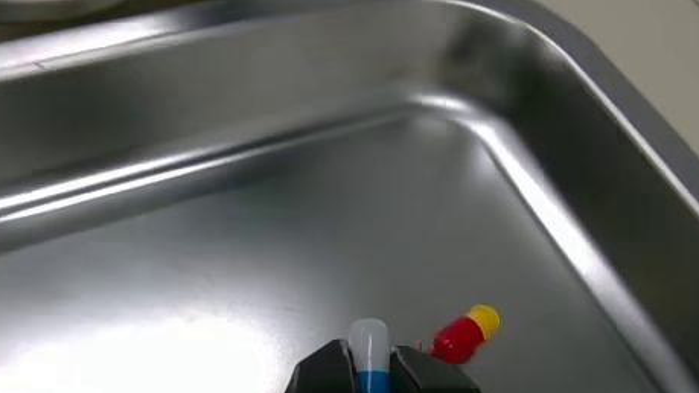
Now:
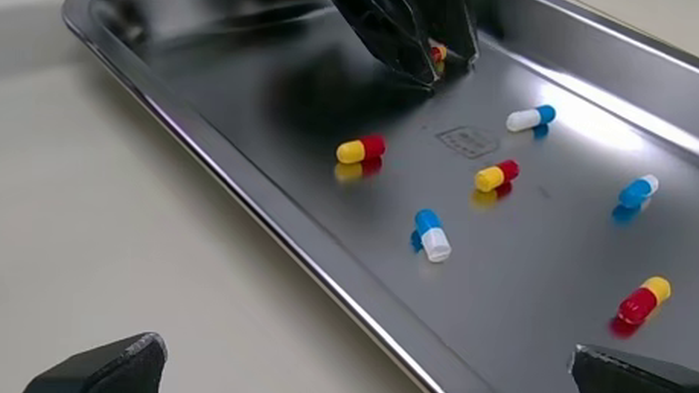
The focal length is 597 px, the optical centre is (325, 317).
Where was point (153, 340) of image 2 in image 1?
on the gripper
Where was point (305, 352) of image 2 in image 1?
out of view
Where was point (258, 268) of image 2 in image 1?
out of view
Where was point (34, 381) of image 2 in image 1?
on the gripper
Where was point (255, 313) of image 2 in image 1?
out of view
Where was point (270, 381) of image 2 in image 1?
out of view
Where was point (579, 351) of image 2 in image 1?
on the gripper
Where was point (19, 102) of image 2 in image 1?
out of view
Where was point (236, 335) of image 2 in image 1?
out of view
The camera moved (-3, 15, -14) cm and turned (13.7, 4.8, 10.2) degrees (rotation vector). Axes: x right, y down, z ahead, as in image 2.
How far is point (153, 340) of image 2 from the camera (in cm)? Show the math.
Match in image 1: it moves with the camera, so can't triangulate
Depth ≈ 9.8 cm
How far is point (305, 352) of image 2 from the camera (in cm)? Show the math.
Match in image 1: out of view, so can't triangulate
Depth ≈ 16.6 cm
